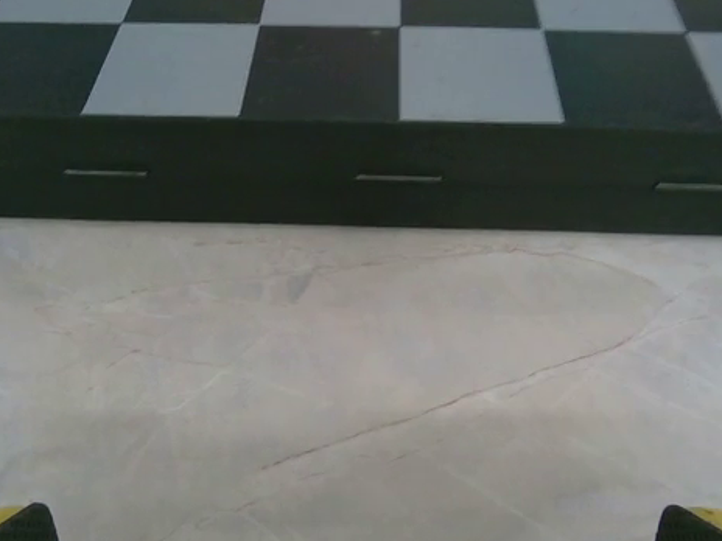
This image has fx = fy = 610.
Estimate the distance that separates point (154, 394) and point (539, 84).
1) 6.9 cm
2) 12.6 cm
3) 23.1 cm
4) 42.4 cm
2

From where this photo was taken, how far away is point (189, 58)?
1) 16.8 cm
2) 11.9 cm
1

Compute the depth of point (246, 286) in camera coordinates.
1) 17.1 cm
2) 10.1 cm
1

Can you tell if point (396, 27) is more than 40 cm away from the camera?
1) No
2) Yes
1

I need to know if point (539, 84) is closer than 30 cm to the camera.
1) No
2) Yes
2

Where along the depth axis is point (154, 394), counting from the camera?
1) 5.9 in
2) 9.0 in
1

